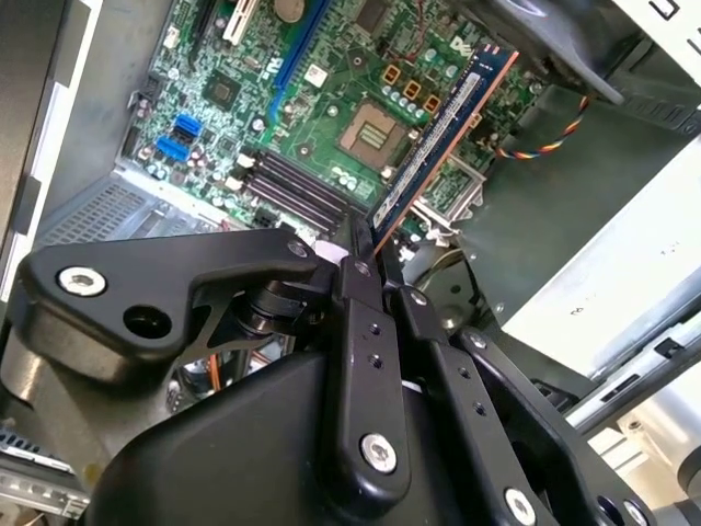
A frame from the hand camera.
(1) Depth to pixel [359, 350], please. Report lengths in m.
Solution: 0.084 m.
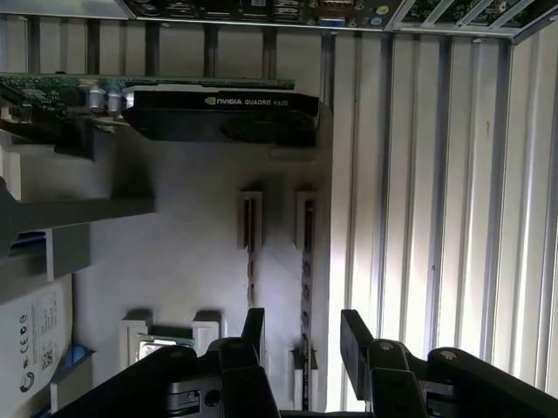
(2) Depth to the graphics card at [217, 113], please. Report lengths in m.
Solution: 0.154 m.
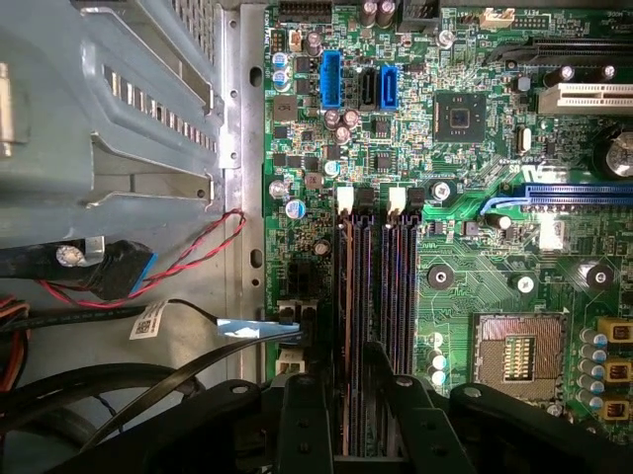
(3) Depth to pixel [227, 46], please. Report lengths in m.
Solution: 0.179 m.
